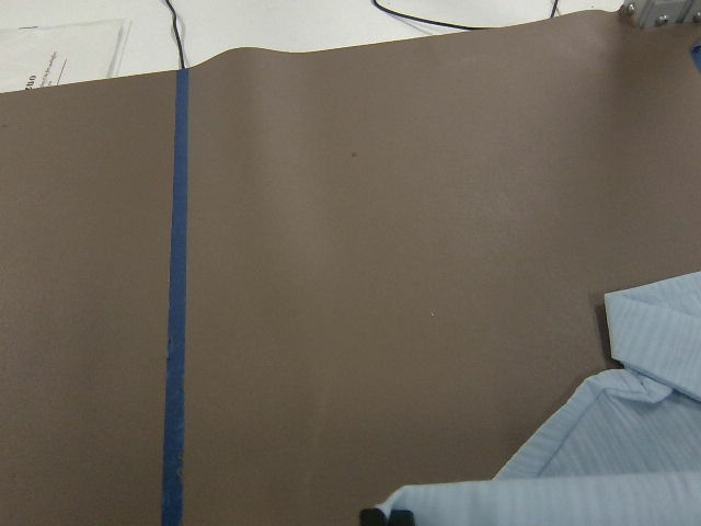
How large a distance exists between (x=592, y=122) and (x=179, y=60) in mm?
445

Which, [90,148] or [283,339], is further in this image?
[90,148]

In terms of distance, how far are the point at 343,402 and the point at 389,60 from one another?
0.276m

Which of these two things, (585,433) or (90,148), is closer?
(585,433)

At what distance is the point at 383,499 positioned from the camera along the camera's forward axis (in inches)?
9.55

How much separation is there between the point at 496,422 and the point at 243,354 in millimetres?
139

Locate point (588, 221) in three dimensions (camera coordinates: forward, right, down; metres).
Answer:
(0.321, 0.150, -0.028)

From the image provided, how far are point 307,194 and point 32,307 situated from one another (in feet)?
0.589

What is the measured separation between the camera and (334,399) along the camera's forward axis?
268 millimetres

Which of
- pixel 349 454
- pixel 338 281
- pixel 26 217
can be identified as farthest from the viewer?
pixel 26 217

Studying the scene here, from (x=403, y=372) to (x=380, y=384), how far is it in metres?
0.014

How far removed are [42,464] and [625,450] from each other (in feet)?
0.953

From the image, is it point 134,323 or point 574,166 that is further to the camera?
point 574,166

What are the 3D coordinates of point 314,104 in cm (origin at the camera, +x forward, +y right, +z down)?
(38.3, -2.7, -12.1)

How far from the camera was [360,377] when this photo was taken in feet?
0.898

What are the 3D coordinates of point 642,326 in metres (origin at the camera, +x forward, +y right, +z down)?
(0.281, 0.161, 0.033)

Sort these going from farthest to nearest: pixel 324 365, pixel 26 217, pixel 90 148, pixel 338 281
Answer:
pixel 90 148
pixel 26 217
pixel 338 281
pixel 324 365

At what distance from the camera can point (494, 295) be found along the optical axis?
0.296m

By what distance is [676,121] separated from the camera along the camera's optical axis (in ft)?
1.188

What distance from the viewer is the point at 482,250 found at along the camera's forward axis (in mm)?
312

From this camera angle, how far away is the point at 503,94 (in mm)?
382

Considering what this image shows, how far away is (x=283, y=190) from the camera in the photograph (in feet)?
1.121

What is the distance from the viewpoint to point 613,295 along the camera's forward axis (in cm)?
29.2
